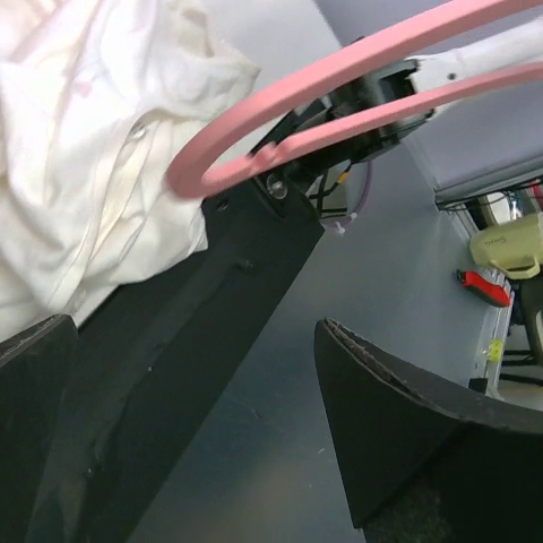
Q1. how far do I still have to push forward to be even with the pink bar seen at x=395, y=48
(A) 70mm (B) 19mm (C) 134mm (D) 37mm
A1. (A) 70mm

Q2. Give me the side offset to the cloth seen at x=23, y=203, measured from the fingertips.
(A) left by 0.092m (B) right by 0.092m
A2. (A) left by 0.092m

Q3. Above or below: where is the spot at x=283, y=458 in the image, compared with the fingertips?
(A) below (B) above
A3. (A) below

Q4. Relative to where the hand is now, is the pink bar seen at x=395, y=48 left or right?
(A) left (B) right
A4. (B) right

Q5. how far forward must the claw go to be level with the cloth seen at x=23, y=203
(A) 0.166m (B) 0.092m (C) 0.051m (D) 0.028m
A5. (B) 0.092m

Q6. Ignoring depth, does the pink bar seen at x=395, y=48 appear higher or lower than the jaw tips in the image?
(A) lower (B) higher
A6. (B) higher

